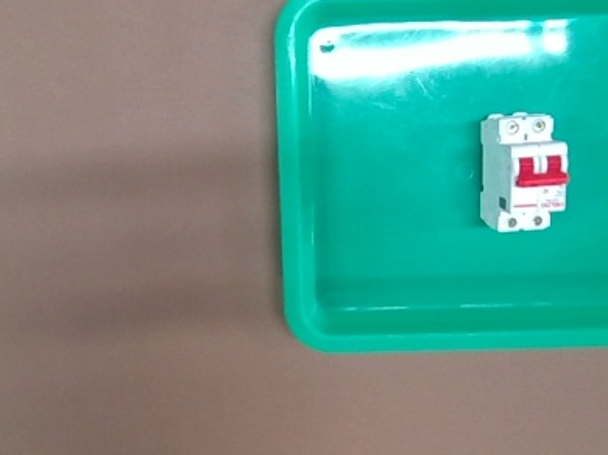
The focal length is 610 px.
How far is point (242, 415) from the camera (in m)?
0.504
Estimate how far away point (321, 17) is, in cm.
41.5
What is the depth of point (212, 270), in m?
0.474
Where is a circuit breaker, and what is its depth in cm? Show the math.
Location: (527, 161)
Endpoints: (524, 112), (524, 229)
Span in pixels = 229 - 112 = 117 px
True span ≈ 7.9 cm
Depth = focal length * true span / span in pixels = 610 * 7.9 / 117 = 41.2 cm
